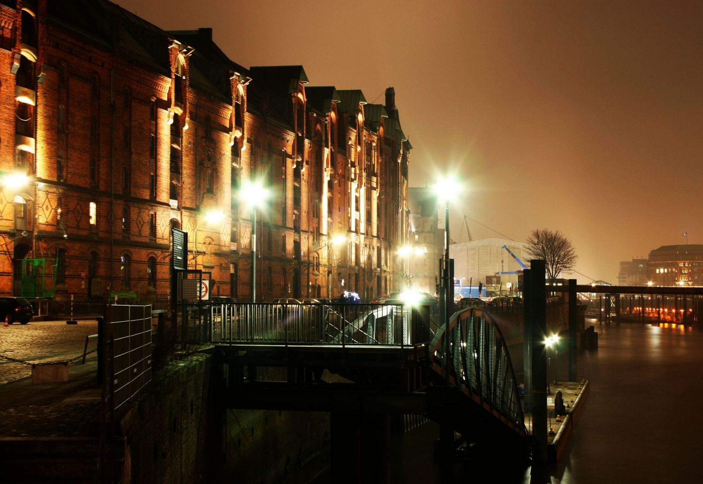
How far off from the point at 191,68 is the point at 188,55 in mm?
4409

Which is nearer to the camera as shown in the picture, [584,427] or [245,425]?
[245,425]

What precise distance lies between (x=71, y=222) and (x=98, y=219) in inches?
79.0

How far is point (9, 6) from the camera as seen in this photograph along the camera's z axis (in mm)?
32469

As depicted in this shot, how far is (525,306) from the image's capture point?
28578 mm

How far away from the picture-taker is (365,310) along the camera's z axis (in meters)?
19.6

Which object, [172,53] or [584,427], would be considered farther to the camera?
[172,53]

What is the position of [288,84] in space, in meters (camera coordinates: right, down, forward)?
(-5.21, -13.08, 62.38)

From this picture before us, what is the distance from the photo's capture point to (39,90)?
3497 cm

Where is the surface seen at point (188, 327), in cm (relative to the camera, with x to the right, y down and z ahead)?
(-389, 205, 1788)

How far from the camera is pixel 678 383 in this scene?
54312 mm

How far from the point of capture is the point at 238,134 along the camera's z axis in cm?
5228

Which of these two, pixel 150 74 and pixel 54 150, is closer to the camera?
pixel 54 150

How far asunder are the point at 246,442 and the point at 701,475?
19.4m

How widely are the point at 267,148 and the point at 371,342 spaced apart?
133ft

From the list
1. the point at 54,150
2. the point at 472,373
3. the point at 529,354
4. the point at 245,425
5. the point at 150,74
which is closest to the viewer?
the point at 245,425

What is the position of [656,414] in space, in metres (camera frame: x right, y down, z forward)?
(16.92, 9.59, 41.56)

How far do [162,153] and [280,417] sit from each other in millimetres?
26074

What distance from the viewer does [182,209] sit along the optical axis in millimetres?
46344

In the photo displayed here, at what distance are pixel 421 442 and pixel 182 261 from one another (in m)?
18.2

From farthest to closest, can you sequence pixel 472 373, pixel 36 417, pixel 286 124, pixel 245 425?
pixel 286 124
pixel 472 373
pixel 245 425
pixel 36 417

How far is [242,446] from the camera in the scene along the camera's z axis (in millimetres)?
17875

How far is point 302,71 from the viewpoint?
63219 millimetres
